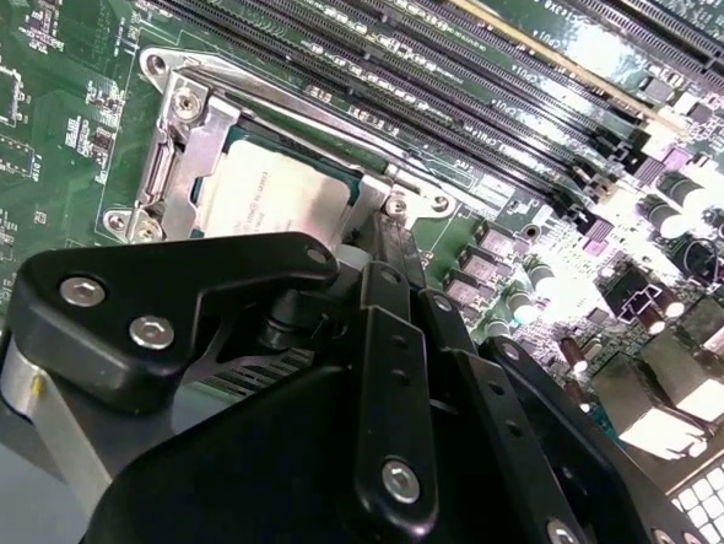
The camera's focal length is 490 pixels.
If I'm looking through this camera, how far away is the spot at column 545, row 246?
Looks like 165 mm.
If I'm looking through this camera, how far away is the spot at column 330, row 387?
Looks like 85 mm.
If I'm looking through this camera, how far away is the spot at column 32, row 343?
Looks like 70 mm.
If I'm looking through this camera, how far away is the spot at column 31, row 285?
Looks like 69 mm.
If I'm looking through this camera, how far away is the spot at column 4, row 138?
Looks like 152 mm.
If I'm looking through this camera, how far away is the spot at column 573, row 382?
Looks like 194 mm.
